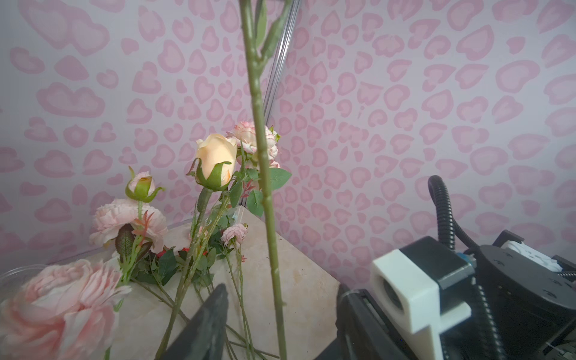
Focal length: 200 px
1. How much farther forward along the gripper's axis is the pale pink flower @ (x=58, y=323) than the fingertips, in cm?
2.2
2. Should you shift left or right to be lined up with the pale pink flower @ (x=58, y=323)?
left
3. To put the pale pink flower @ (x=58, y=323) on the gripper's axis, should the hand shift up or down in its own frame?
down
